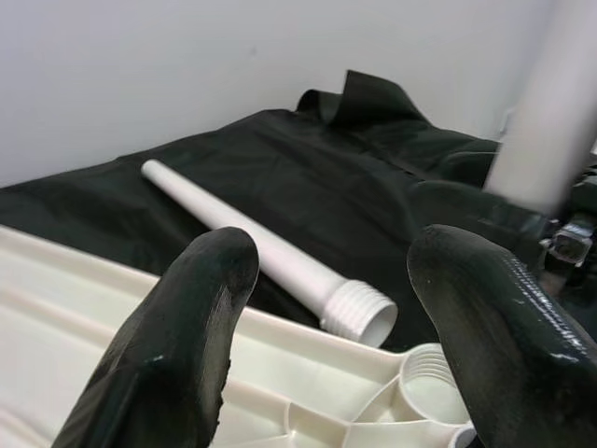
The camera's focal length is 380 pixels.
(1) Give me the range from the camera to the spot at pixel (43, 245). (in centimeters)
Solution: The spot at pixel (43, 245) sits about 37cm away.
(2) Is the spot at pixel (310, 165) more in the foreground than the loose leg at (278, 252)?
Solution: no
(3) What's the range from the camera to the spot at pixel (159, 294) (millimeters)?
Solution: Approximately 67mm.
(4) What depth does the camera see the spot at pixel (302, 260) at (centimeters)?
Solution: 31cm or so.
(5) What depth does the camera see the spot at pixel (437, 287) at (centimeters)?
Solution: The camera is 9cm from the spot at pixel (437, 287).
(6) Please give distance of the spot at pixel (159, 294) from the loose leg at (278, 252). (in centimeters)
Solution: Best guess: 26cm.
